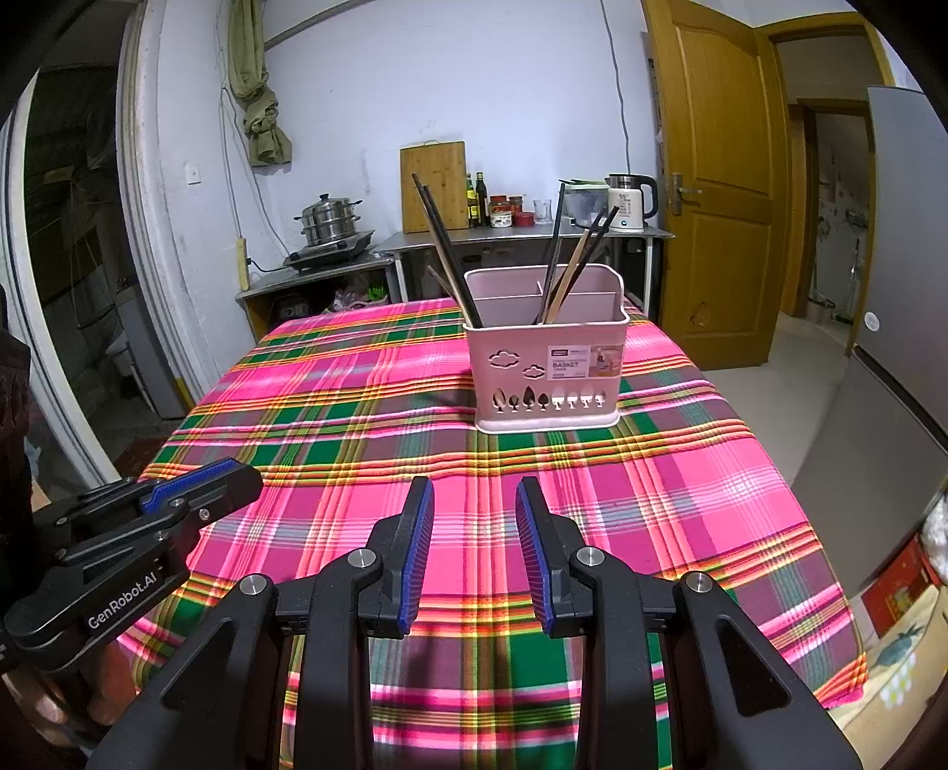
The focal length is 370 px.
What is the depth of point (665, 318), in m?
1.503
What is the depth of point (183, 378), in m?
1.206
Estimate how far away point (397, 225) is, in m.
1.655
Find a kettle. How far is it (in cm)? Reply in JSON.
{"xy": [627, 196], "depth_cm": 114.6}
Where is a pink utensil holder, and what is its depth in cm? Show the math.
Location: (551, 375)
Edges: (470, 352), (624, 343)
Size in pixels = √((624 - 470)² + (352 - 343)²) = 154 px
Physical size ≈ 13.9 cm
Depth = focal length · physical size / size in pixels = 370 · 13.9 / 154 = 33.4 cm
